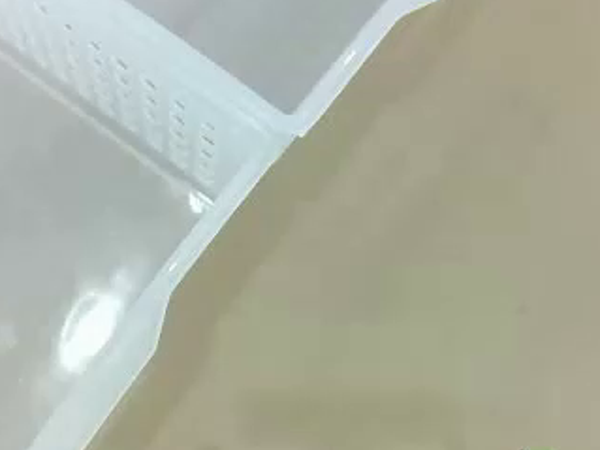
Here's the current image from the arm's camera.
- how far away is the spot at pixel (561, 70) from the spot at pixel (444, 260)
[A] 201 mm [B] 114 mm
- B
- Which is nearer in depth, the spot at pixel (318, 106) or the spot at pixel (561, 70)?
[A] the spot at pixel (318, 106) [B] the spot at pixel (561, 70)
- A
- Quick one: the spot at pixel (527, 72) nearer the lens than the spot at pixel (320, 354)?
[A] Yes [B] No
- B
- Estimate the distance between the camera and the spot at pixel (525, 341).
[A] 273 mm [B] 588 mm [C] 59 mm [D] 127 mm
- A
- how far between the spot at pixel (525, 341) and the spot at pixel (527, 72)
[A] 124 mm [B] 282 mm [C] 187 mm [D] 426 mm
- A
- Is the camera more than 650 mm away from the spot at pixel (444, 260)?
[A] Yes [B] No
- B
